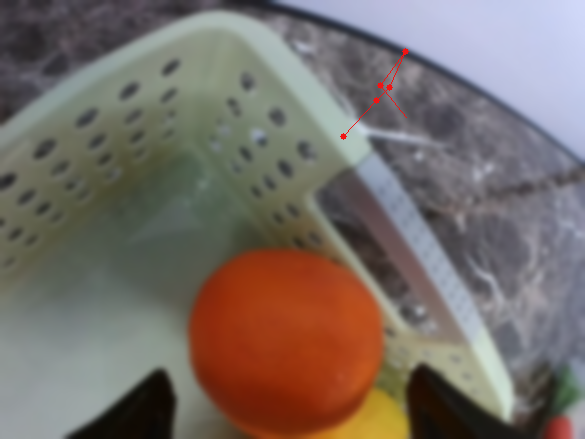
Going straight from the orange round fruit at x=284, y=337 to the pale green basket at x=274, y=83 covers 0.073 m.
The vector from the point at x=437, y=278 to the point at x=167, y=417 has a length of 0.099 m.
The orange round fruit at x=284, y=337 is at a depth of 0.084 m.
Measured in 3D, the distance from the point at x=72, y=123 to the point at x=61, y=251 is 0.079 m.
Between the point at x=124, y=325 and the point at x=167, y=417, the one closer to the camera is the point at x=167, y=417.
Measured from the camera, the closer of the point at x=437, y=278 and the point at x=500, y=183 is the point at x=437, y=278.
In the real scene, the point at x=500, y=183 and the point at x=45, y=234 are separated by 0.355 m, point to point.
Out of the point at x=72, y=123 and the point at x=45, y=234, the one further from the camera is the point at x=45, y=234.
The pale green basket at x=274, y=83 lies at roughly 0.086 m from the camera.
